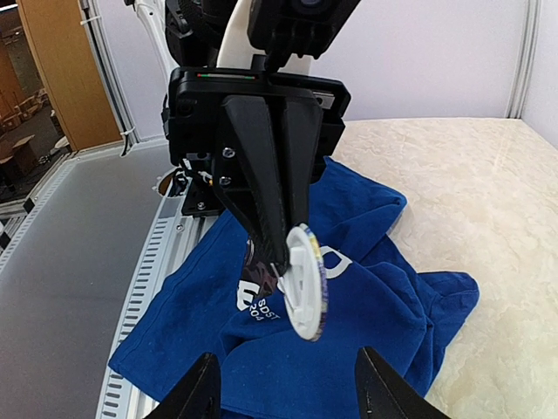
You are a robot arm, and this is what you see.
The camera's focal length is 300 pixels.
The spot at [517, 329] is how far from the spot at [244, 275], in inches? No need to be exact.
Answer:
12 inches
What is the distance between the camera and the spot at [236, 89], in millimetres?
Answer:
128 millimetres
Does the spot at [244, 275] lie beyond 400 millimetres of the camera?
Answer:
no
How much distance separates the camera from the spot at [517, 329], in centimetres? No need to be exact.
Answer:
23 centimetres
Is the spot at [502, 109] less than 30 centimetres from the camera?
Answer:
no
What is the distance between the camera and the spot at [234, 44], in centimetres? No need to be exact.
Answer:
13 centimetres
